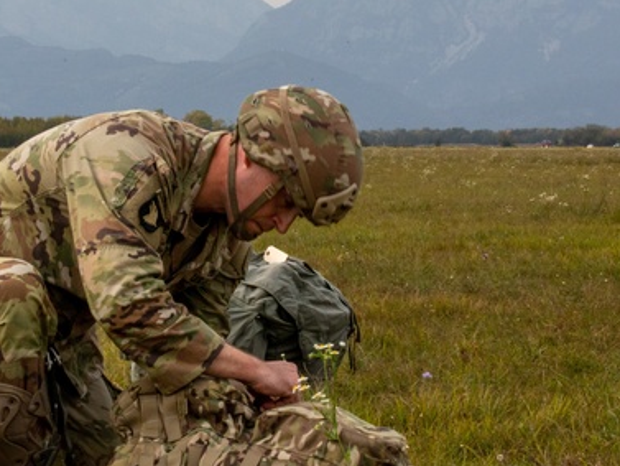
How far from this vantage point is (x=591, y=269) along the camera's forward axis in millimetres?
13466

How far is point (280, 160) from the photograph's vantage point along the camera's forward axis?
5015 millimetres

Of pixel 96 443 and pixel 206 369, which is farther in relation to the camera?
pixel 96 443

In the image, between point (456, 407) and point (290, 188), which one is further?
point (456, 407)

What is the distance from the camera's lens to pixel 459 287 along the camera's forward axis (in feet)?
40.5

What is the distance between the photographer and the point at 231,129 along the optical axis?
5141 mm

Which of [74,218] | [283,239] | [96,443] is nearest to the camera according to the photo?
[74,218]

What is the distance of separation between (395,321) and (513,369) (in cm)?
178

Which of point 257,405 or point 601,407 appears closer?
point 257,405

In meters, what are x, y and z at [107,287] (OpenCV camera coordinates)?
(-0.70, 0.19, 4.84)

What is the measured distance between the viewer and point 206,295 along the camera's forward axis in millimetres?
5810

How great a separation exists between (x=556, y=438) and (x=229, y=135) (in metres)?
2.48

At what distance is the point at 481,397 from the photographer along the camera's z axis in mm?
7530

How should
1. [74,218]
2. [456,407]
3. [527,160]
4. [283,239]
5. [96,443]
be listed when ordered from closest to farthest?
[74,218] → [96,443] → [456,407] → [283,239] → [527,160]

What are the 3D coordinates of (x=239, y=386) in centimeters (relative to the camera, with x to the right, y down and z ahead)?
(-26, 56, 522)

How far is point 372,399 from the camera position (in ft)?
25.5

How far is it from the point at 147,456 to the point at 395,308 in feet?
19.2

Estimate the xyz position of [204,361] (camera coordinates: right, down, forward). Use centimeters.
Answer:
(-37, 45, 499)

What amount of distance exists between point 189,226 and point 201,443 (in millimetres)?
842

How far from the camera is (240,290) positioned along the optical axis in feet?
24.2

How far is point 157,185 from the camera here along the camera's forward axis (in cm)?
508

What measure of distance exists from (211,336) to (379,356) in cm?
418

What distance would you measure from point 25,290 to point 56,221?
40 cm
